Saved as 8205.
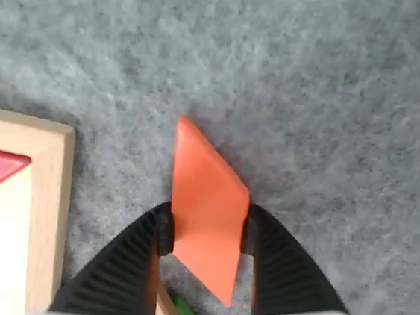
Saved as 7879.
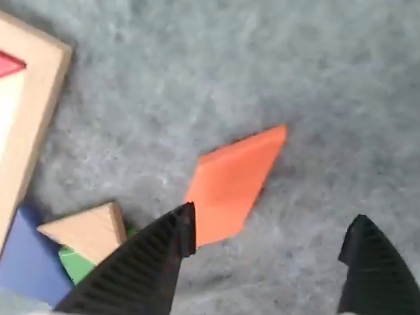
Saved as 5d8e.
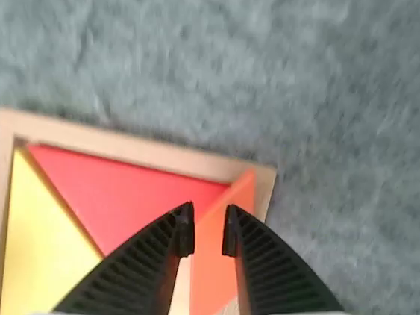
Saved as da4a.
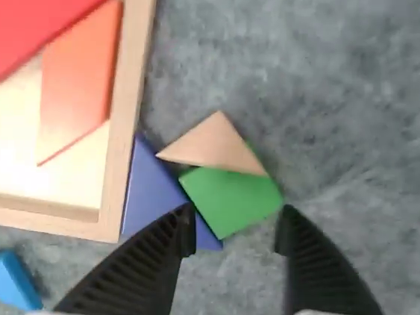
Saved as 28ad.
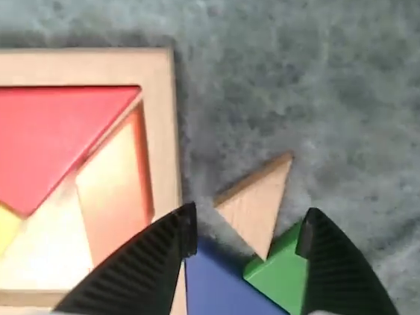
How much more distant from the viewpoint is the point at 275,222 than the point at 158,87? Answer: 0.025 meters
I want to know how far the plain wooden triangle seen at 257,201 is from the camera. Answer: 0.127 meters
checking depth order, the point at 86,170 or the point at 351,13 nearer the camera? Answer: The point at 351,13
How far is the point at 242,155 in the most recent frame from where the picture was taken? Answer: 0.127 meters
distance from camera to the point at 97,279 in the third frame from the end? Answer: 0.086 meters
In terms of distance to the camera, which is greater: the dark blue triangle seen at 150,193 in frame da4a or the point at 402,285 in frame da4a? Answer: The point at 402,285 in frame da4a
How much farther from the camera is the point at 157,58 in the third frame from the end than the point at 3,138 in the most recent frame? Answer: 0.029 meters
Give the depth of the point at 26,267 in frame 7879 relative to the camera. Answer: 0.150 meters
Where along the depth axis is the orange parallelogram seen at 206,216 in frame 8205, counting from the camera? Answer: 0.112 meters
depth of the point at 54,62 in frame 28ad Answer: 0.104 meters
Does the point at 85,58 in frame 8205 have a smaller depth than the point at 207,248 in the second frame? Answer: Yes
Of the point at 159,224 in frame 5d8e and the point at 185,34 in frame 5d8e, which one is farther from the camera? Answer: The point at 185,34 in frame 5d8e
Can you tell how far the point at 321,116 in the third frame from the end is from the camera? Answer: 0.148 meters
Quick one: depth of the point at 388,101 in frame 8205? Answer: 0.103 meters
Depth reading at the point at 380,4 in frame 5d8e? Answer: 0.138 meters
